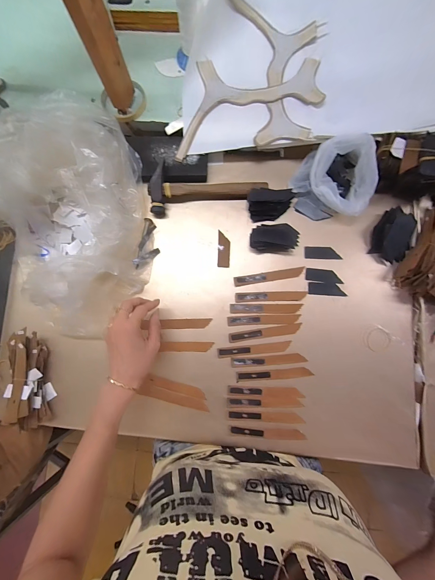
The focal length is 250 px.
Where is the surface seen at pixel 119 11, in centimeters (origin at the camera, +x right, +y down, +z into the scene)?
(-18.5, -52.5, 46.9)

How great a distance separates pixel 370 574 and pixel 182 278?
39.8 cm

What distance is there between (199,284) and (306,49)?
452mm

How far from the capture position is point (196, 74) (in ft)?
1.459

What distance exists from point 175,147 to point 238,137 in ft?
0.387

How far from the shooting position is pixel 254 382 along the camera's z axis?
418mm

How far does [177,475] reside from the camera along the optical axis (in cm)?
23.6

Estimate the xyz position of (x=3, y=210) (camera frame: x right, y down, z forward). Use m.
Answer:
(-0.340, -0.126, 0.387)

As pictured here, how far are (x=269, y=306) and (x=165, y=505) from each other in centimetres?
30.6

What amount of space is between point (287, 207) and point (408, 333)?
301 mm

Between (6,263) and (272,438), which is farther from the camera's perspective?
(6,263)

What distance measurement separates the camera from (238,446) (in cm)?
39.8

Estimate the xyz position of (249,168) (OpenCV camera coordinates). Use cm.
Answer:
(6.2, -23.6, 48.5)

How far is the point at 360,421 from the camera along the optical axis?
407 mm

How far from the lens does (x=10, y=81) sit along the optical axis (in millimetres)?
478

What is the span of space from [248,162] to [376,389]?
46.5 centimetres

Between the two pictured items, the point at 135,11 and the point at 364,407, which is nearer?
the point at 364,407

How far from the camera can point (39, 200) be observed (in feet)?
1.309

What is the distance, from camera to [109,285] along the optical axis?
430mm

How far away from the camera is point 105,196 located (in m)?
0.389
